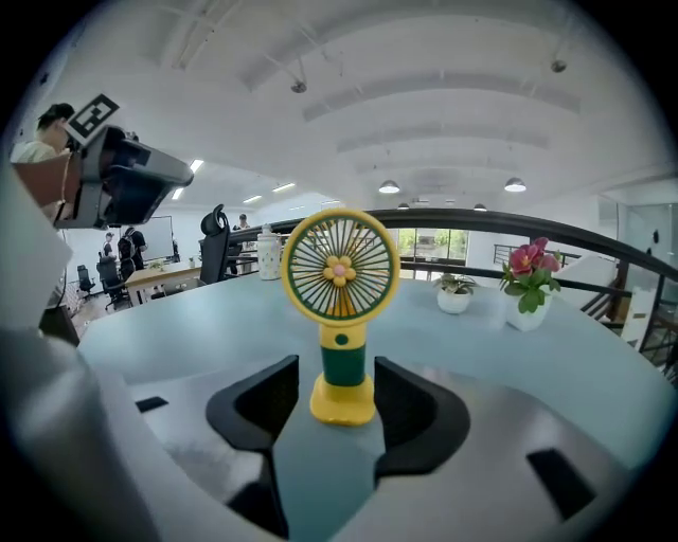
depth of the surface at column 263, row 330	0.24 m.
foreground pick, the surface at column 255, row 301 vs the surface at column 470, row 256	The surface at column 255, row 301.
farther object (the surface at column 249, row 313 | the surface at column 344, row 196)	The surface at column 344, row 196.
the surface at column 470, row 256 → the surface at column 255, row 301 length	7.35 m.
